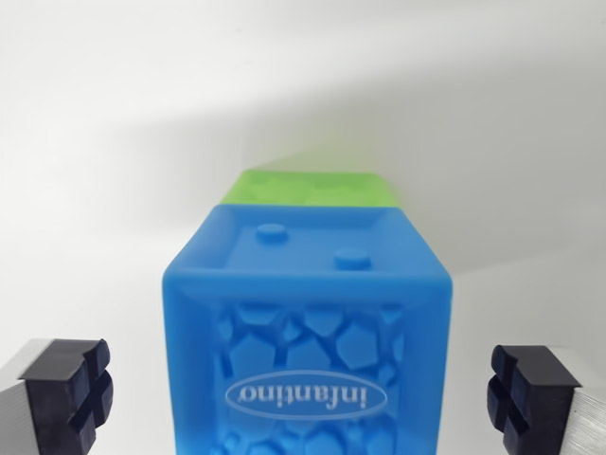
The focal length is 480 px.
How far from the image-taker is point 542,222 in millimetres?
195

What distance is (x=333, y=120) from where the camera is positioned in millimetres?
185

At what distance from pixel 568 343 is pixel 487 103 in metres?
0.111

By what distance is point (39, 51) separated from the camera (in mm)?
179

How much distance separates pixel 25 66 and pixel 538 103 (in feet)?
0.633

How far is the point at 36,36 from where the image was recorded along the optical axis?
0.178m

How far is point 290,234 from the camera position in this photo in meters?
0.115

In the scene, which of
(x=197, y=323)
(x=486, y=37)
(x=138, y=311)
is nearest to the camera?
(x=197, y=323)

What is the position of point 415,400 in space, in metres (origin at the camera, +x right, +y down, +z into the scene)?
(0.021, 0.034, 0.095)

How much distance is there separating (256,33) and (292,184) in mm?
58

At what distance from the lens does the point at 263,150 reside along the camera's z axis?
188mm

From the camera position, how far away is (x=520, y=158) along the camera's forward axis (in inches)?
7.39

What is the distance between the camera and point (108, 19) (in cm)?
17.6

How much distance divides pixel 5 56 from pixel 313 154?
0.121 meters

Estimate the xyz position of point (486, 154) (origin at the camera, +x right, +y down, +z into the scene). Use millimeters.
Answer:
(69, -29, 187)

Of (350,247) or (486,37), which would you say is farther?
(486,37)

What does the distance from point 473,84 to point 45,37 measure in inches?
6.27

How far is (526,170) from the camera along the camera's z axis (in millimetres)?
189

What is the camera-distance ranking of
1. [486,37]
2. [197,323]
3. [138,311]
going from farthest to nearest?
[138,311] > [486,37] > [197,323]

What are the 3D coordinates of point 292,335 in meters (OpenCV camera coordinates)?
(-0.003, 0.020, 0.092)

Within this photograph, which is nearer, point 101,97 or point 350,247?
point 350,247

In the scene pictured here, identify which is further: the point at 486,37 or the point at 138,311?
the point at 138,311

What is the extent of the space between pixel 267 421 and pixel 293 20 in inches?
5.44
